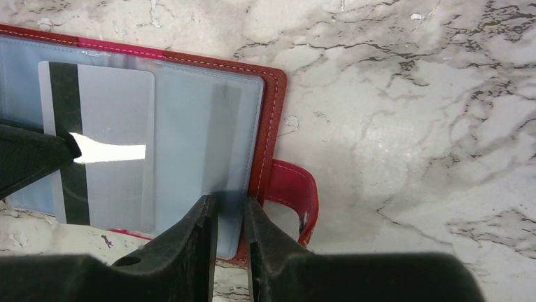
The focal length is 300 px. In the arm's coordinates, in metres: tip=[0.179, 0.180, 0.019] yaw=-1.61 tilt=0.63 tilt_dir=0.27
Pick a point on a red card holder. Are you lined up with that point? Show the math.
Red card holder: at (281, 183)
Going straight down, the gripper lands at: (234, 196)
Gap right in the image ≈ 0.024 m
Gap up in the image ≈ 0.008 m
Image right, in the arm's axes = (cos(yaw), sin(yaw)) = (cos(-1.61), sin(-1.61)) = (-0.039, -0.999)
Image up, in the arm's axes = (-sin(yaw), cos(yaw)) = (0.999, -0.039)
Move = gap right × image right + gap up × image up = 0.024 × (-0.039, -0.999) + 0.008 × (0.999, -0.039) = (0.007, -0.024) m
Target = tip + move = (0.179, 0.180) + (0.007, -0.024) = (0.186, 0.156) m
Distance to move = √(0.007² + (-0.024)²) = 0.025 m
Lined up (within 0.02 m)? 0.025 ≥ 0.02, so no
